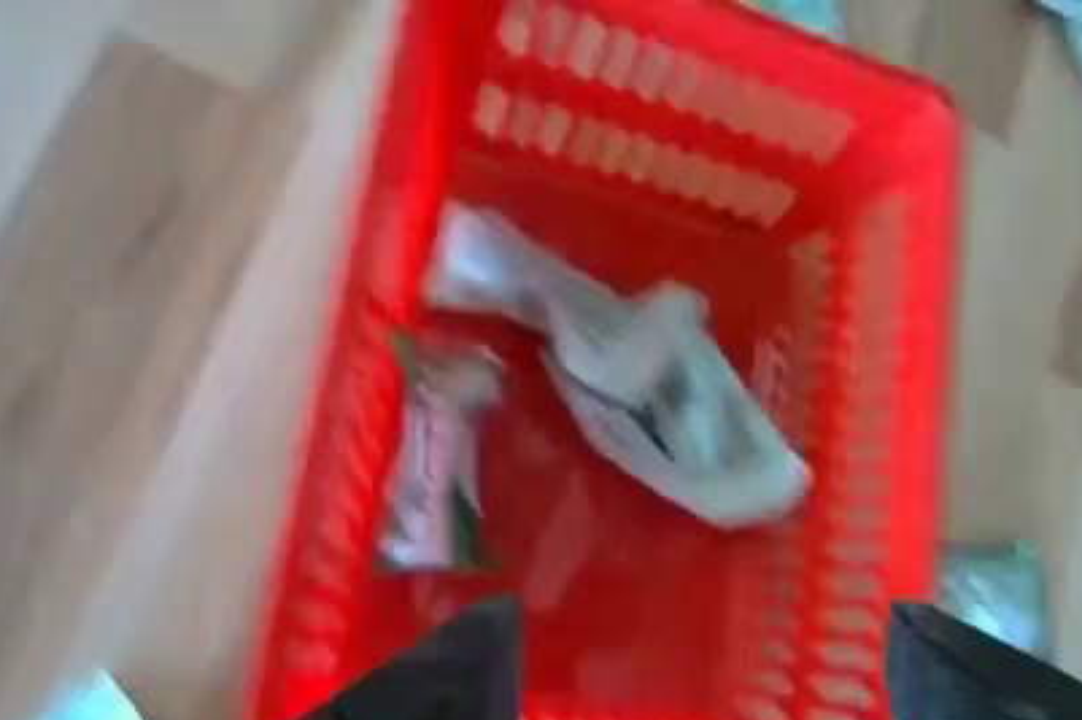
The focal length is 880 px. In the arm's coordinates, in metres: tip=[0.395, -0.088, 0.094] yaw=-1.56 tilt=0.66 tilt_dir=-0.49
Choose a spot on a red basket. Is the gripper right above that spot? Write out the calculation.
Red basket: at (724, 160)
Where the gripper would land: (541, 665)
Error right in the image ≈ 0.033 m
Error up in the image ≈ 0.114 m
Image right, in the arm's axes = (cos(yaw), sin(yaw)) = (cos(-1.56), sin(-1.56)) = (0.011, -1.000)
Image up, in the arm's axes = (-sin(yaw), cos(yaw)) = (1.000, 0.011)
Move = error right × image right + error up × image up = 0.033 × (0.011, -1.000) + 0.114 × (1.000, 0.011) = (0.114, -0.032) m
Goal = tip + move = (0.395, -0.088) + (0.114, -0.032) = (0.509, -0.120) m
Distance to move = √(0.114² + (-0.032)²) = 0.118 m
Lined up (within 0.02 m)? 0.118 ≥ 0.02, so no
